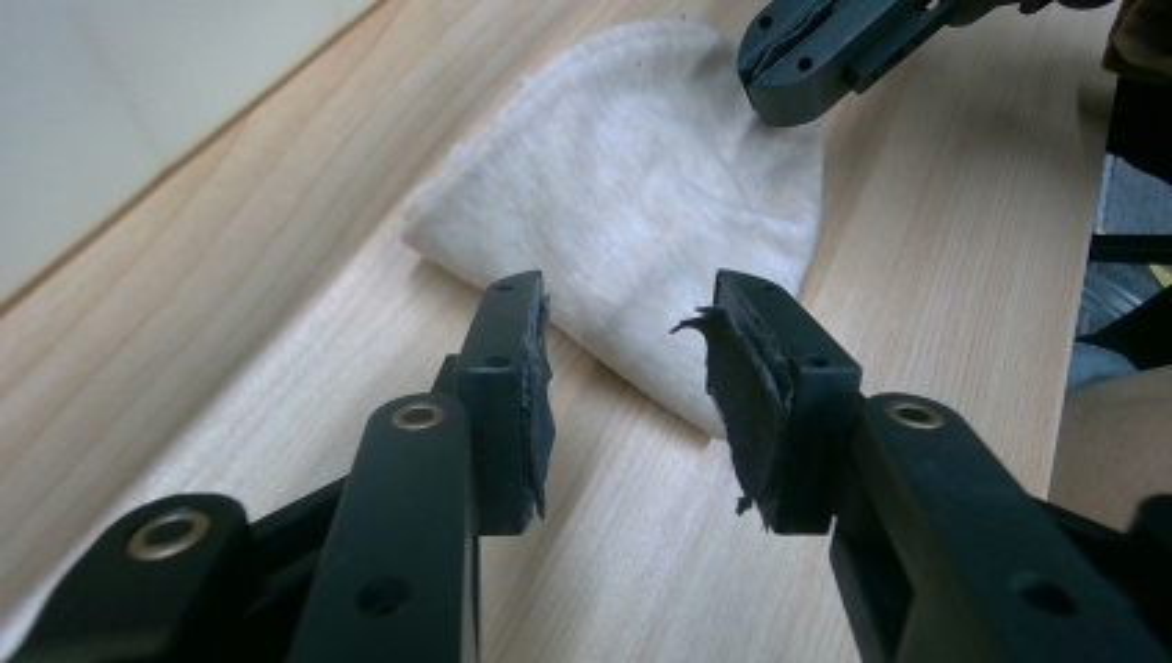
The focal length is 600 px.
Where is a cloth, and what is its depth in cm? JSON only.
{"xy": [623, 186], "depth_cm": 13.3}
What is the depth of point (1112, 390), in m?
0.21
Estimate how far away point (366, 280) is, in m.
0.14
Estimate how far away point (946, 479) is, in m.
0.06
